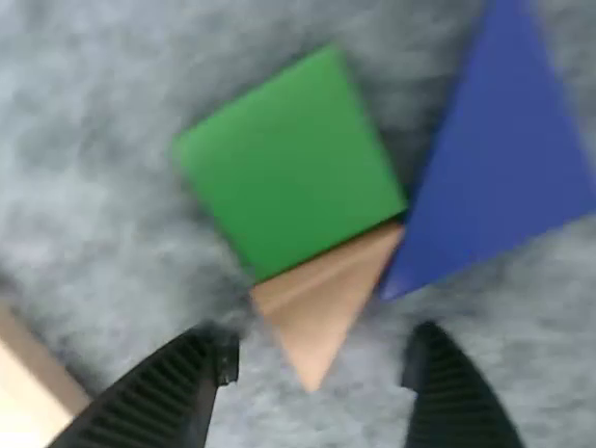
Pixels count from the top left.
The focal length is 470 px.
Would the green square have to shift left in the image to move horizontally toward the larger blue triangle @ (509, 177)?
A: no
B: yes
A

If a scanner moves across this frame right to left, which of the tan triangle @ (313, 301) or the larger blue triangle @ (509, 177) gets scanned earlier?
A: the tan triangle
B: the larger blue triangle
B

